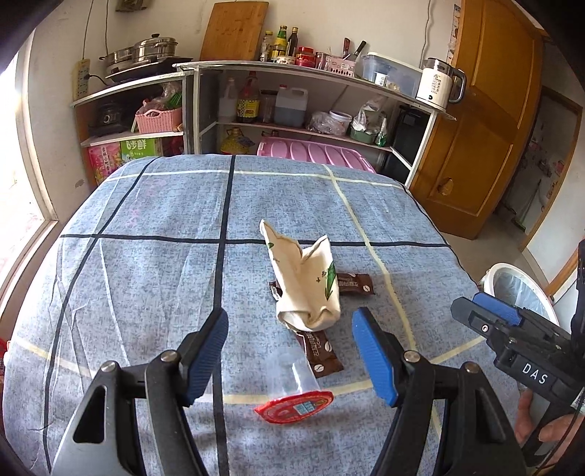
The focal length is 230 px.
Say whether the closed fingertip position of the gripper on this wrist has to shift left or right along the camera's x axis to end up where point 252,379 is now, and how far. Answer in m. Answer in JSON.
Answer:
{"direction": "left", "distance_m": 0.025}

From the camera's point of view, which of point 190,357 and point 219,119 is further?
point 219,119

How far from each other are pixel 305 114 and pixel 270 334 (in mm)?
1189

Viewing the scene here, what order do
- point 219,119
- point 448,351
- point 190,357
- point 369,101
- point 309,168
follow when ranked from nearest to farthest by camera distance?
point 190,357, point 448,351, point 309,168, point 369,101, point 219,119

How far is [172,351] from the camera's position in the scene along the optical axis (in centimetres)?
7.2

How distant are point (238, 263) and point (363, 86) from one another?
87.9 centimetres

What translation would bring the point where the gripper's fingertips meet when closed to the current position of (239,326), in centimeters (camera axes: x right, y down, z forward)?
(-3.8, 2.2, 3.3)

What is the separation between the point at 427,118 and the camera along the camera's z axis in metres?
0.912

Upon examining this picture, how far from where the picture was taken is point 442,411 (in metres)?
0.122

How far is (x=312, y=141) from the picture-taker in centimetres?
108.2

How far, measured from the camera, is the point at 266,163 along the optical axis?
360 mm

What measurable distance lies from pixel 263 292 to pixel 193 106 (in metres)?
0.871

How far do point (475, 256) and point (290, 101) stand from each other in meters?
1.515

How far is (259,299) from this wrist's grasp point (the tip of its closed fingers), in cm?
5.9

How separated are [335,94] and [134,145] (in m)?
1.081

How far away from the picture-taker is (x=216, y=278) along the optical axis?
0.624 ft

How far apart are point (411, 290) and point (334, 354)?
12.0 centimetres

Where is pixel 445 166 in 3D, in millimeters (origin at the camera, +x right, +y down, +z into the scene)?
(863, -473, 954)

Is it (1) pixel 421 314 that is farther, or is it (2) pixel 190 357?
(1) pixel 421 314

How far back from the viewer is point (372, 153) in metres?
1.199

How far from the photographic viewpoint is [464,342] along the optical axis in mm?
171

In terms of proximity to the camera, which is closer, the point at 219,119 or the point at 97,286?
the point at 97,286

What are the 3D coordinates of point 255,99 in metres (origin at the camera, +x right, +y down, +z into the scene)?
(-0.164, -0.747, 0.913)

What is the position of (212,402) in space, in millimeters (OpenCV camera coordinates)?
(-51, 100, 119)

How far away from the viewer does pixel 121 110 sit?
2.302ft

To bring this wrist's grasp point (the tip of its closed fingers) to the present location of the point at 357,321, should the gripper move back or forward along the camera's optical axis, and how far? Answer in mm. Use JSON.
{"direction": "back", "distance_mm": 22}

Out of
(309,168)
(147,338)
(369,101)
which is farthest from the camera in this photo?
(369,101)
